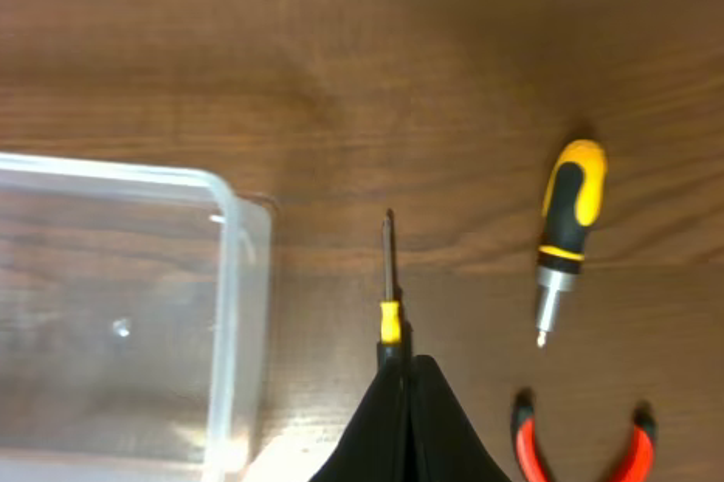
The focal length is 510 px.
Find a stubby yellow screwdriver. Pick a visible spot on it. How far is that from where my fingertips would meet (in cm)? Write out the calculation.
Where the fingertips would meet: at (405, 396), depth ≈ 9.5 cm
Stubby yellow screwdriver: at (574, 192), depth ≈ 27.8 cm
Ahead = object depth - fingertip depth = 27.8 - 9.5 = 18.3 cm
Right of the fingertips ≈ 9.3 cm
Down from the fingertips ≈ -4.5 cm
Total distance = √(ahead² + right² + down²) = √(18.3² + 9.3² + (-4.5)²) = 21.0 cm
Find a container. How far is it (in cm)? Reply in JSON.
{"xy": [92, 261], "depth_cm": 30.9}
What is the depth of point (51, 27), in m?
0.316
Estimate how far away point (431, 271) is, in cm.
30.5
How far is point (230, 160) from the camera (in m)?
0.310
